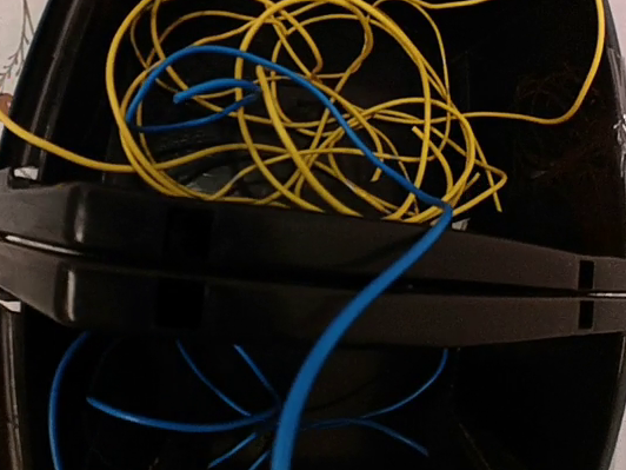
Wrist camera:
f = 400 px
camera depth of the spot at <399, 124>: 14.8cm
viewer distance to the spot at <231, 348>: 12.7cm
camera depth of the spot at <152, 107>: 12.1cm
